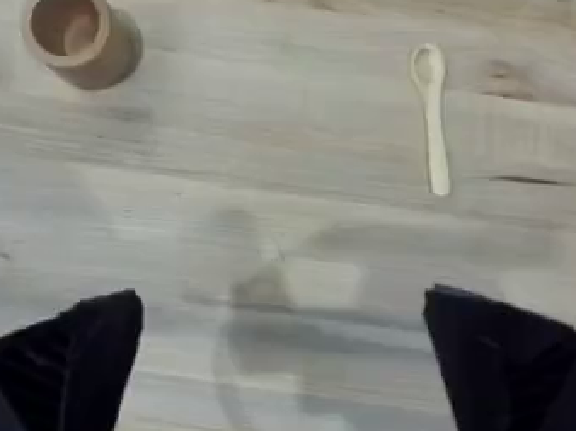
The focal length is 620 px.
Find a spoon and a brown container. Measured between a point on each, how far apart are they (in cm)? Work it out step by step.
Spoon: at (428, 60), depth ≈ 45.8 cm
Brown container: at (84, 38), depth ≈ 44.0 cm
Gap in the image plane ≈ 24.7 cm
Depth gap = 45.8 - 44.0 = 1.8 cm
Straight-line distance = √(gap in the image plane² + depth gap²) = √(24.7² + 1.8²) = 24.8 cm
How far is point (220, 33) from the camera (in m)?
0.456
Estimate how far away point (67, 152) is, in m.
0.456
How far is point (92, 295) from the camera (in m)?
0.457
